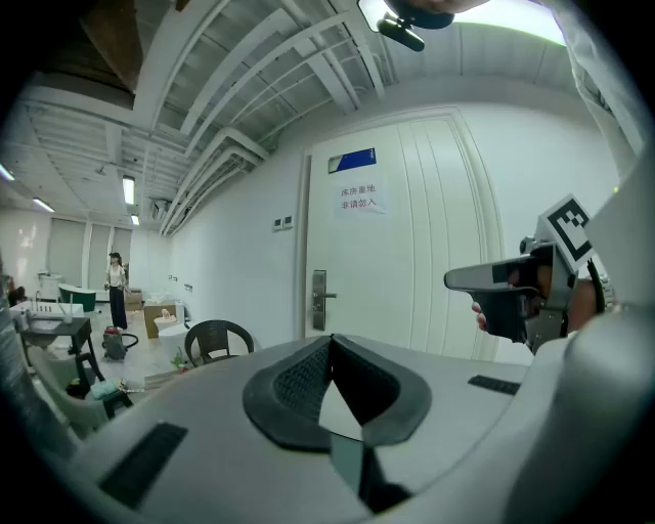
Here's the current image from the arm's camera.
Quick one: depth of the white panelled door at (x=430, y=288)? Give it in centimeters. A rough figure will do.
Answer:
~63 centimeters
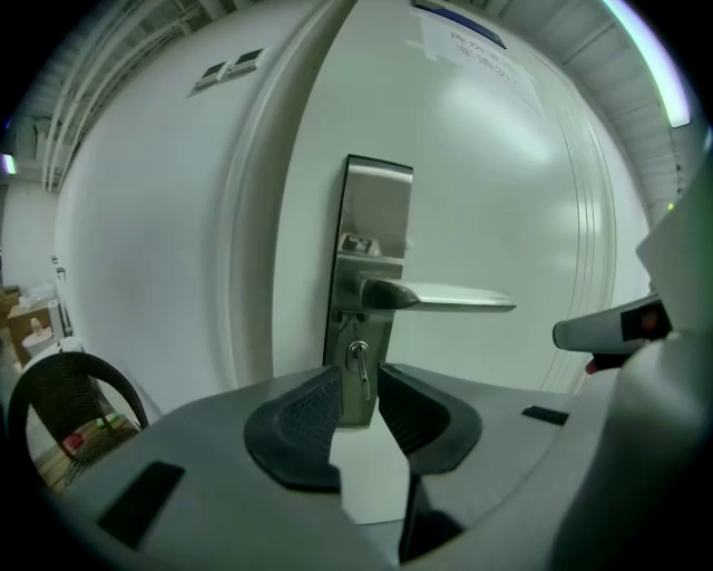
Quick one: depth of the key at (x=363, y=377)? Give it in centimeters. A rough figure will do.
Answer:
~16 centimeters
